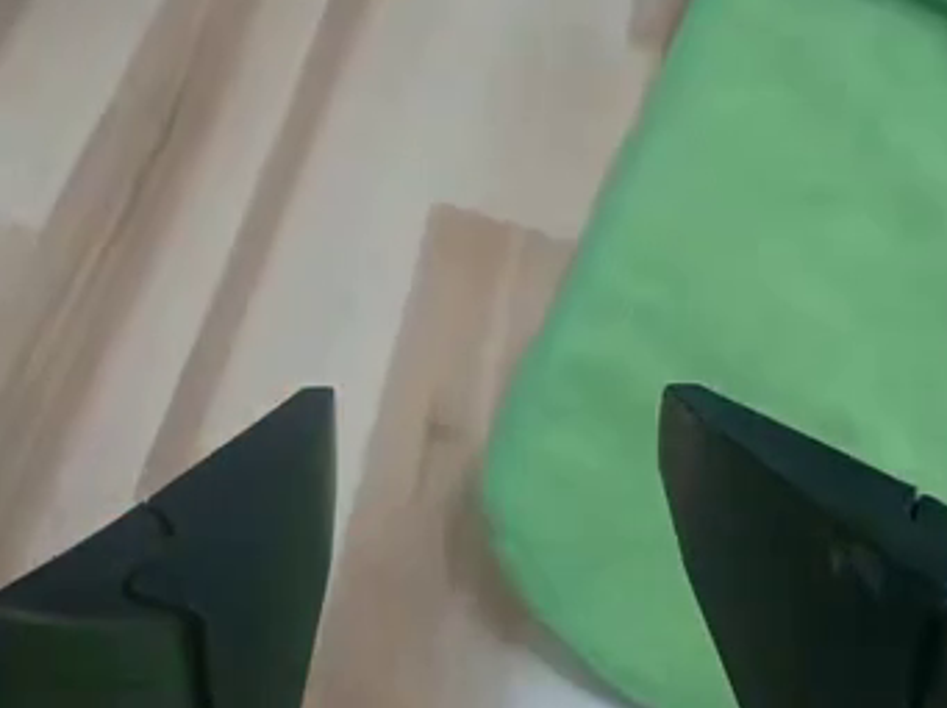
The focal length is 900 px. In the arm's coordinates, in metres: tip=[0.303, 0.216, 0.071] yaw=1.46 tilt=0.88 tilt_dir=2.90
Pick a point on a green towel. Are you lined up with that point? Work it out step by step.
Green towel: pixel (945, 234)
Going straight down, the gripper lands at: (401, 557)
Error right in the picture ≈ 0.151 m
Error up in the picture ≈ 0.090 m
Picture right, in the arm's axes = (cos(yaw), sin(yaw)) = (cos(1.46), sin(1.46)) = (0.111, 0.994)
Picture up, in the arm's axes = (-sin(yaw), cos(yaw)) = (-0.994, 0.111)
Move = error right · picture right + error up · picture up = 0.151 · (0.111, 0.994) + 0.090 · (-0.994, 0.111) = (-0.073, 0.160) m
Goal = tip + move = (0.303, 0.216) + (-0.073, 0.160) = (0.230, 0.376) m
Length of the move = √((-0.073)² + 0.160²) = 0.176 m
Lined up (within 0.02 m)? 0.176 ≥ 0.02, so no
